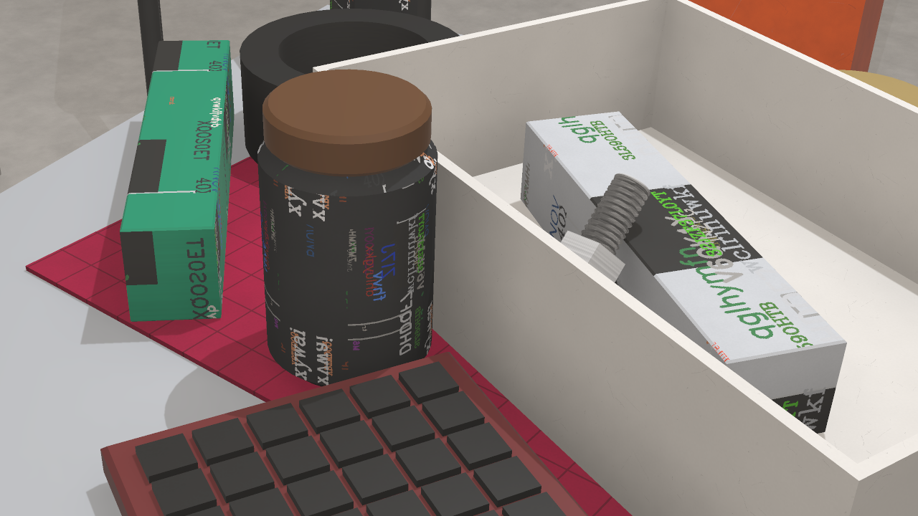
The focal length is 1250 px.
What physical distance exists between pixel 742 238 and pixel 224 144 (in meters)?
0.23

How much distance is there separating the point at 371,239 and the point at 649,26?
0.847 ft

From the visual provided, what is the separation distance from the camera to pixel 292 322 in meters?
0.45

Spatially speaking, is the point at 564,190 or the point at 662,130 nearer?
the point at 564,190

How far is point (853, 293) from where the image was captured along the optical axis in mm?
529

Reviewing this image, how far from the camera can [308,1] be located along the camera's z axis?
272.7 cm

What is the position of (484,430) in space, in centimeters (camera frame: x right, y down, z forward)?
(0.9, 5.8, 42.2)

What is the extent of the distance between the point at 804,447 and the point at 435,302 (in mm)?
190

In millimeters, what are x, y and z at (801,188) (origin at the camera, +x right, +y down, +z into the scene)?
(158, -32, 580)

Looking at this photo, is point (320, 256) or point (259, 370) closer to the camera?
point (320, 256)

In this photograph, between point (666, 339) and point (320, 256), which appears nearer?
point (666, 339)

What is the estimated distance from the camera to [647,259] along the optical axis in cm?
46.8

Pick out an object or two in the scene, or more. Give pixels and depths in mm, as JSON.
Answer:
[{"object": "box", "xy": [685, 261], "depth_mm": 468}, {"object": "jar", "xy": [347, 223], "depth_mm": 421}]

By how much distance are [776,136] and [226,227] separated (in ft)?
0.84

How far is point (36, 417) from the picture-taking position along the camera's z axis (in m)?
0.45

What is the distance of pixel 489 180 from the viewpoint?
60.2cm

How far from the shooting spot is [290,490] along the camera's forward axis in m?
0.39

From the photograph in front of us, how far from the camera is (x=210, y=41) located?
632mm
